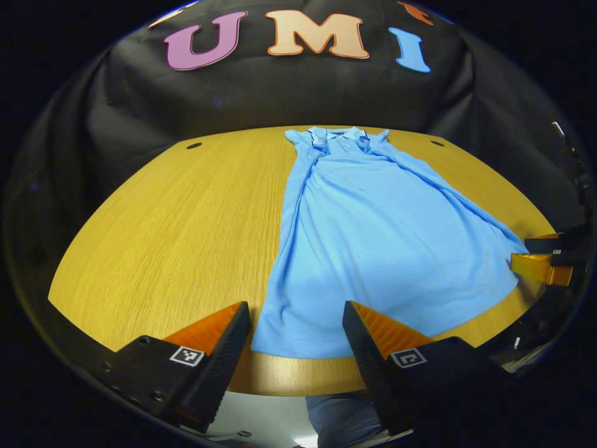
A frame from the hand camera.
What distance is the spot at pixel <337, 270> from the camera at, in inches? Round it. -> 7in
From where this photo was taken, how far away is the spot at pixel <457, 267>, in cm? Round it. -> 16cm
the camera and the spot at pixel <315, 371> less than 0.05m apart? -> no
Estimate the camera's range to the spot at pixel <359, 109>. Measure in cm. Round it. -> 57cm
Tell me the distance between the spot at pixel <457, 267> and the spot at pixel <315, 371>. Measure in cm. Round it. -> 18cm
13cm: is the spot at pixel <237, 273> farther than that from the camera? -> yes
